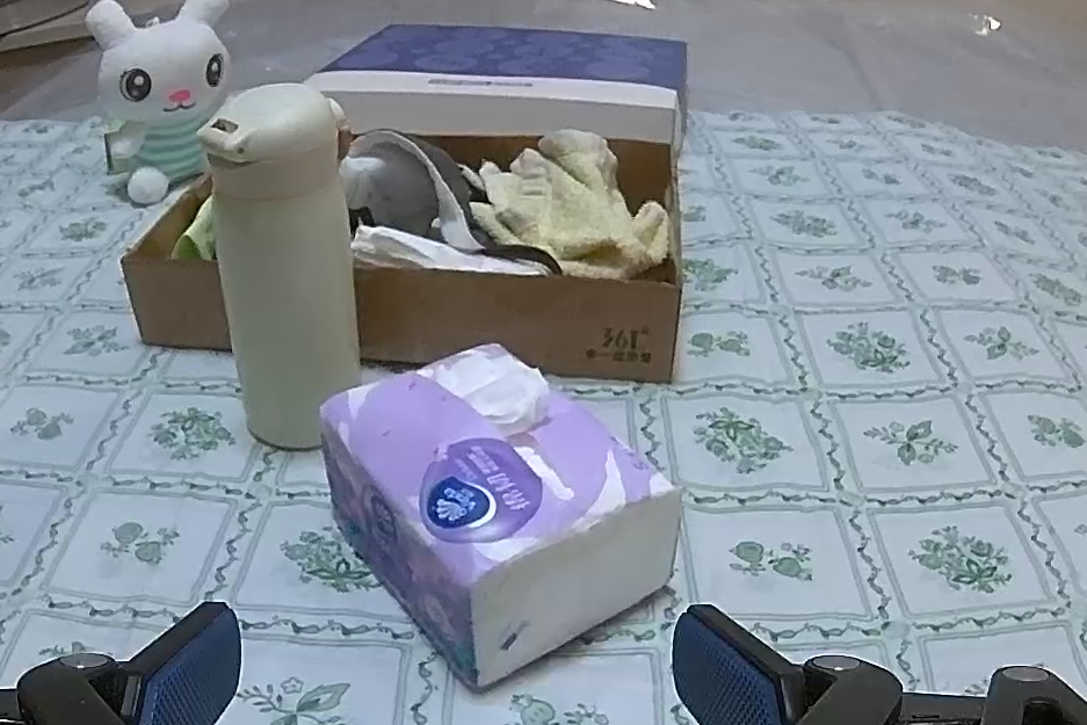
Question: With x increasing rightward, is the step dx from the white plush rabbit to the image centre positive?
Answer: yes

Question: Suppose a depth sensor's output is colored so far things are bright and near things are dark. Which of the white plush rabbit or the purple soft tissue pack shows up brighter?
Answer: the white plush rabbit

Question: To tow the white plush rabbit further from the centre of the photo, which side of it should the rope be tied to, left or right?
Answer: left

